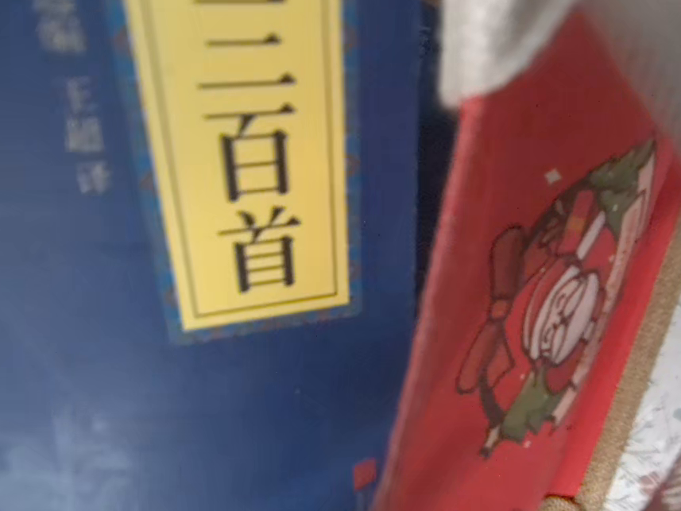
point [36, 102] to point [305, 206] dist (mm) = 36
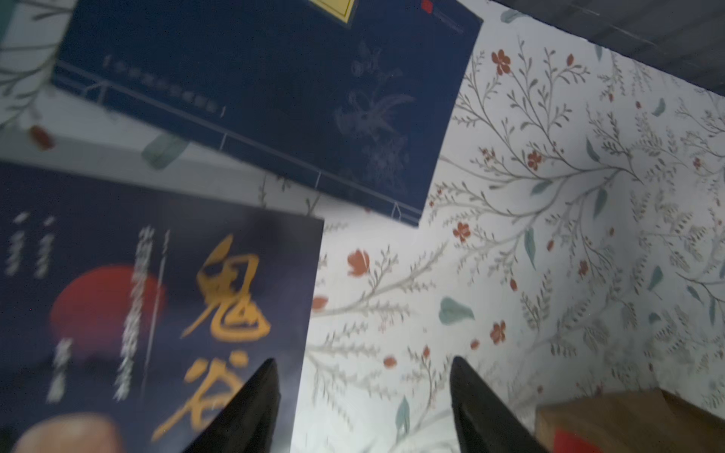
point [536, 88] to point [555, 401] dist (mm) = 248
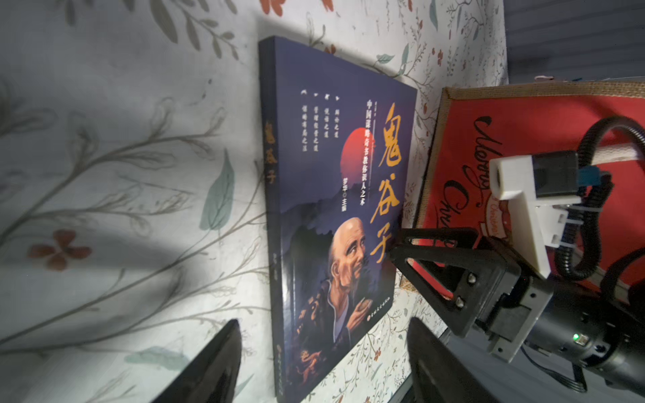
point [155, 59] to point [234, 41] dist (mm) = 32
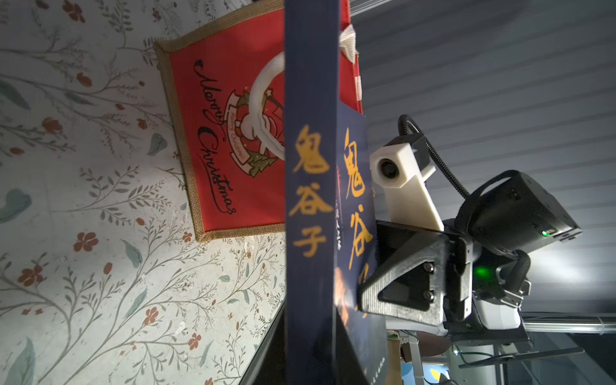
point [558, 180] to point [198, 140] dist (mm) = 919
